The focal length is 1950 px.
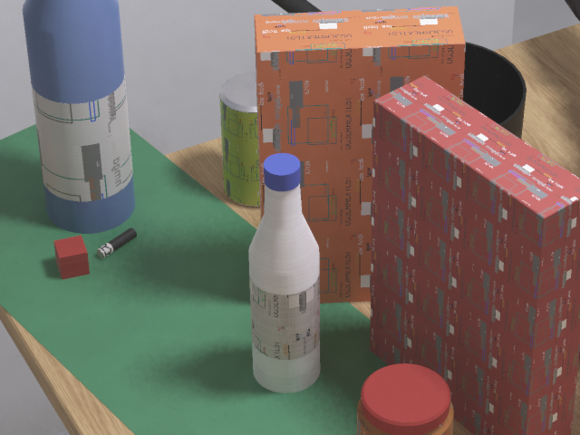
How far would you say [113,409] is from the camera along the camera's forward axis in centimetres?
170.8

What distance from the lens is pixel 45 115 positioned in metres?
1.821

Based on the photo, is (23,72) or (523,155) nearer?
(523,155)

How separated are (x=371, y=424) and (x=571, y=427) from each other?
199mm

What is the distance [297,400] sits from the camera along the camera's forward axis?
1.713 meters

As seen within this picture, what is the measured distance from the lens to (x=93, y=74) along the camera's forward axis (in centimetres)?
178.5

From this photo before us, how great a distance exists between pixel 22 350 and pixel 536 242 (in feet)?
1.786

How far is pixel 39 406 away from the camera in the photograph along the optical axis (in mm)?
2574

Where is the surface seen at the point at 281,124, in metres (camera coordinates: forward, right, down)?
(1.680, -0.007, -0.080)

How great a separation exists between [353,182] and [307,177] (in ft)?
0.137

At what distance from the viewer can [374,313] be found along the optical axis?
5.664ft

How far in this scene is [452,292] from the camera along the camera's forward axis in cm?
160.9

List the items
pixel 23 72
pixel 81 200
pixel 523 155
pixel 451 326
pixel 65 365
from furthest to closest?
pixel 23 72 > pixel 81 200 > pixel 65 365 > pixel 451 326 > pixel 523 155

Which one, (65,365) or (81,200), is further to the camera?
(81,200)

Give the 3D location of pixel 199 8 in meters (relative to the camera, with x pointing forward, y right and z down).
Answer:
(2.325, -0.107, -0.249)

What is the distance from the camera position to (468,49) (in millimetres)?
1977

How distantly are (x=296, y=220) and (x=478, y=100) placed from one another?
44.5 cm
